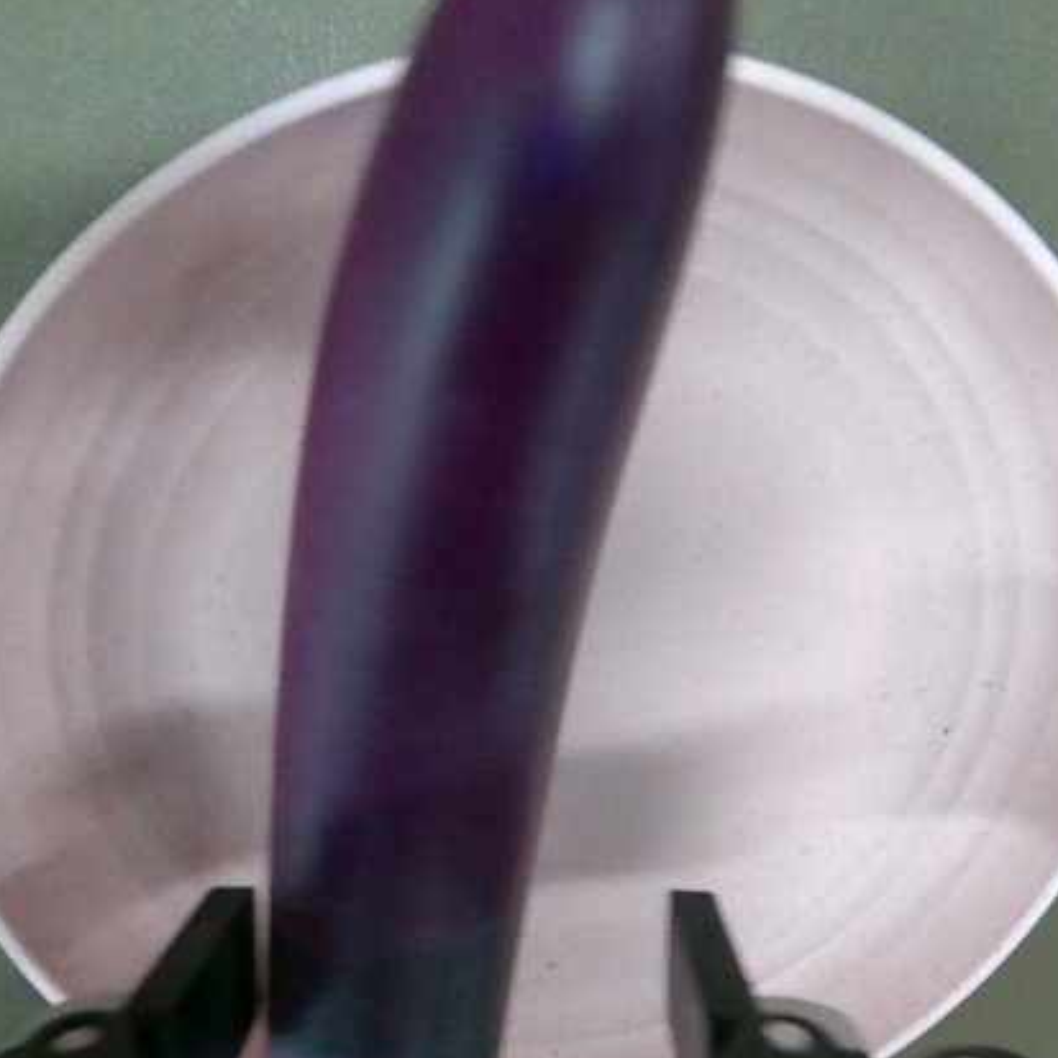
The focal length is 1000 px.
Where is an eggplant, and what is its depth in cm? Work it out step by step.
Position in the image: (470, 577)
Opposite edges: (295, 502), (593, 570)
Apparent size = √((593 - 295)² + (570 - 502)²) = 306 px
True size ≈ 3.9 cm
Distance = focal length × true size / apparent size = 1000 × 3.9 / 306 = 12.7 cm
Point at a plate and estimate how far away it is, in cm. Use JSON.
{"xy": [903, 523], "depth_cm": 16.9}
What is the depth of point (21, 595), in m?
0.15
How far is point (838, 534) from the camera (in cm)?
17.0
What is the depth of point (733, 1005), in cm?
12.1
